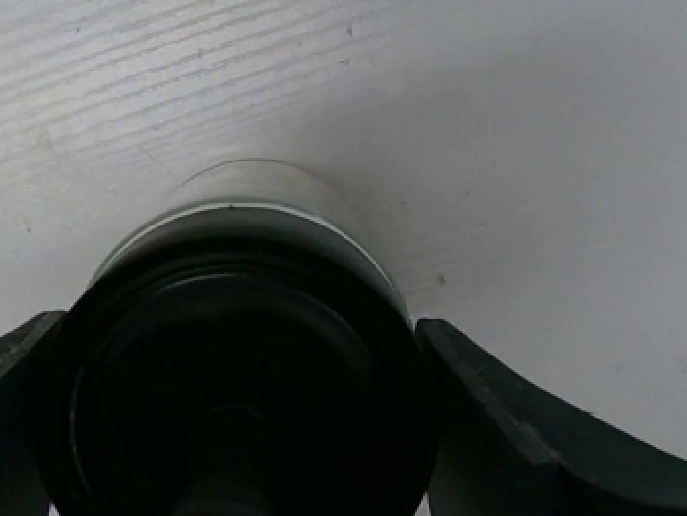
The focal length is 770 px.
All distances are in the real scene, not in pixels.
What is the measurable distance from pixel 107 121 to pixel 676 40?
15.8cm

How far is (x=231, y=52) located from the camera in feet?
0.680

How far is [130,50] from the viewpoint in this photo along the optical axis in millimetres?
204

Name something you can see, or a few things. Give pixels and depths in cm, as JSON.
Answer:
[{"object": "black-capped jar", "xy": [235, 420], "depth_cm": 10.6}]

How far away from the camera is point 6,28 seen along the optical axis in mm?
200

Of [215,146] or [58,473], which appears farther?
[215,146]

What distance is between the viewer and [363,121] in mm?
214

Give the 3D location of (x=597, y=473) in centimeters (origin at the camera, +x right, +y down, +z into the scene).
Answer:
(2.4, 2.1, 7.6)

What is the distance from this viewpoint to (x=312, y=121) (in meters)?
0.213

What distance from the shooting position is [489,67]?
8.44 inches

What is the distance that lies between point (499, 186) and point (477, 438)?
0.425 ft

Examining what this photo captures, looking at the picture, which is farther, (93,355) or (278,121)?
(278,121)

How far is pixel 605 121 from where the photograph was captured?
8.67 inches

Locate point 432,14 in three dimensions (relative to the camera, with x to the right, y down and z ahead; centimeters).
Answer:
(2.4, -6.6, 21.0)

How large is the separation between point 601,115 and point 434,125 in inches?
1.84

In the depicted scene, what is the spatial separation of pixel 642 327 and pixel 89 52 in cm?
17.6

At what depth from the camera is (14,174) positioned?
0.681 feet
